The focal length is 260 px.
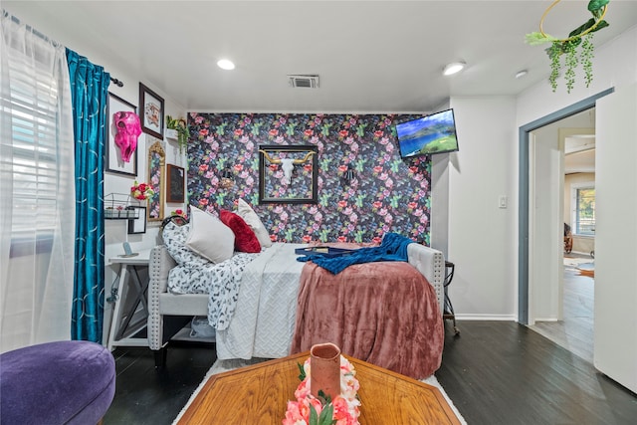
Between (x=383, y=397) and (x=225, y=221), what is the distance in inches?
75.7

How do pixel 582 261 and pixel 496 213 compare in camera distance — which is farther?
pixel 582 261

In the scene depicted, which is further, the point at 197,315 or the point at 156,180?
the point at 156,180

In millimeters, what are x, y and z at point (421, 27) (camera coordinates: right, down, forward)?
(705, -1266, 1758)

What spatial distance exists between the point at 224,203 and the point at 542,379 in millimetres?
3400

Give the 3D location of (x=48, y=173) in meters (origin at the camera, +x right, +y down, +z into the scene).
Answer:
(-1.64, -0.24, 1.56)

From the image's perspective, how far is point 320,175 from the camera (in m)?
3.34

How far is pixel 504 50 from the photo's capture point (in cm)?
202

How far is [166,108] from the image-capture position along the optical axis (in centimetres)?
291

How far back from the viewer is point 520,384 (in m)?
1.69

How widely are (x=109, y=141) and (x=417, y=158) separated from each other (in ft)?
10.5

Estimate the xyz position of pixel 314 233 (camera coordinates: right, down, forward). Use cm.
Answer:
(-6, 27, 334)

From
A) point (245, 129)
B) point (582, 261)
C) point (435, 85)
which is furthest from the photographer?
point (582, 261)

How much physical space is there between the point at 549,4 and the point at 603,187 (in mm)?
1273

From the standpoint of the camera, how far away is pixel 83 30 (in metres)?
1.80

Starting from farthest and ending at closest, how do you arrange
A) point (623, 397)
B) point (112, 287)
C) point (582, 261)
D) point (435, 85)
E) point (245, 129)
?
point (582, 261) → point (245, 129) → point (435, 85) → point (112, 287) → point (623, 397)

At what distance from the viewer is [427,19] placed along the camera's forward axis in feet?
5.51

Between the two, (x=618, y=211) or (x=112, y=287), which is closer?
(x=618, y=211)

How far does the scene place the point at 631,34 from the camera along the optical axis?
1748 millimetres

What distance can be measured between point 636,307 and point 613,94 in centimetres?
141

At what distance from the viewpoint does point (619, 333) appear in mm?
1702

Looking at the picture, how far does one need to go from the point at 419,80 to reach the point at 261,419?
9.28 ft

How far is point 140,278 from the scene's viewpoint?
233 cm
